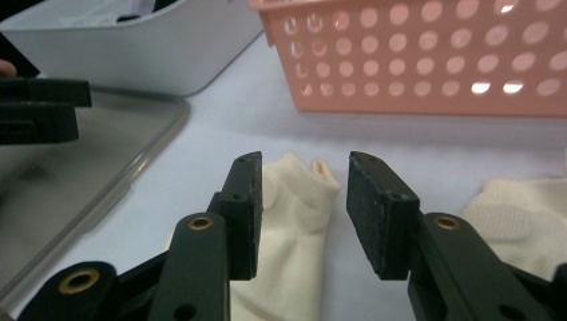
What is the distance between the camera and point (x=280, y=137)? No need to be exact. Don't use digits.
twenty-one centimetres
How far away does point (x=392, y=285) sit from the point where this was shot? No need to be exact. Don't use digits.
thirteen centimetres
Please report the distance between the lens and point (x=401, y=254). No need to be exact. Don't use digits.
eight centimetres
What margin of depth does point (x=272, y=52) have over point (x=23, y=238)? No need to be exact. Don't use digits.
ten centimetres
